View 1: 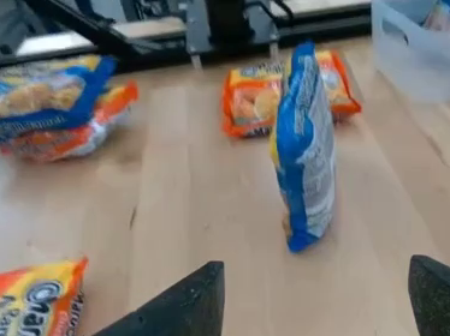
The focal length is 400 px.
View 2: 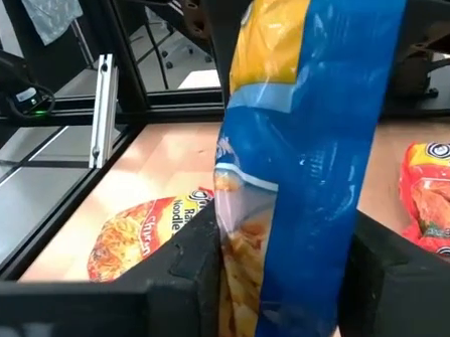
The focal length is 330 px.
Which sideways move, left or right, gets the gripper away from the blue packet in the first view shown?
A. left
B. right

B

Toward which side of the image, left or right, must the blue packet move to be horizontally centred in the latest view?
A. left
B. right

A

